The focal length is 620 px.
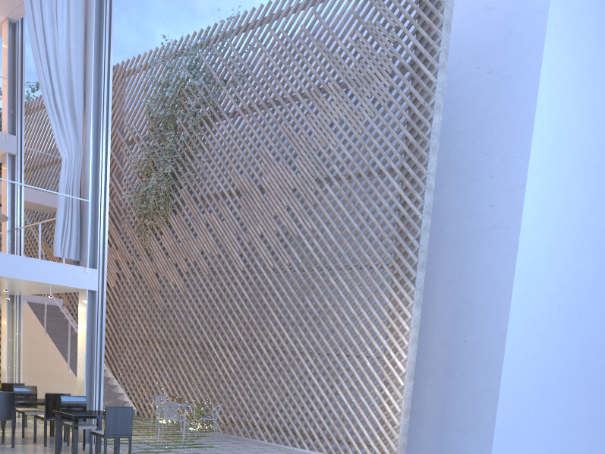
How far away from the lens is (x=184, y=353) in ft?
23.0

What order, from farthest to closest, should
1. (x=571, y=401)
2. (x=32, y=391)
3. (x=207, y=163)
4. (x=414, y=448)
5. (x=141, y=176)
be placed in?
(x=141, y=176) > (x=207, y=163) > (x=571, y=401) > (x=414, y=448) > (x=32, y=391)

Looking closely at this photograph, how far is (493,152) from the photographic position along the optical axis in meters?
6.22

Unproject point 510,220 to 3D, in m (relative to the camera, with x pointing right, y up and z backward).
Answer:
(1.84, 0.05, -5.90)

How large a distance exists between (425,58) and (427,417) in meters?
3.05

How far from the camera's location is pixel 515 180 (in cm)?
597

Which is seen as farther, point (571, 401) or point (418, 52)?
point (571, 401)

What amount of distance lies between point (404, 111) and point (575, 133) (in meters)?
1.91

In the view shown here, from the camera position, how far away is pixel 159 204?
7.80 metres

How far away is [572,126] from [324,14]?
2466 millimetres

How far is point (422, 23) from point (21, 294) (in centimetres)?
427

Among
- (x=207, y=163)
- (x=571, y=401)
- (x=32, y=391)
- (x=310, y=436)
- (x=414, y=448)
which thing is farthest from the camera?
(x=207, y=163)

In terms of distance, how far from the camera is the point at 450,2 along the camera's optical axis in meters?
5.84

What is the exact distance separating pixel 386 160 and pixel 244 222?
1.71 meters

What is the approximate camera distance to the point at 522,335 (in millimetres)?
5803

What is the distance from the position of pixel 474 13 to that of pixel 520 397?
3.51 meters

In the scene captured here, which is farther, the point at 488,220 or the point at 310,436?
the point at 488,220

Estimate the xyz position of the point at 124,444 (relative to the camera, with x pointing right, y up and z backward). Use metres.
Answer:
(-1.51, -1.73, -5.01)

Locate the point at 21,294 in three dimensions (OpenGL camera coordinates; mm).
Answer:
(-2758, -652, -6405)

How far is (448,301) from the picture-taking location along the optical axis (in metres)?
6.18

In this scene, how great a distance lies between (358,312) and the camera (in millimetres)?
5628

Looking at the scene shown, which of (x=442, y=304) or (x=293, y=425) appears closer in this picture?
(x=293, y=425)

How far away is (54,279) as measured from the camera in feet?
16.3
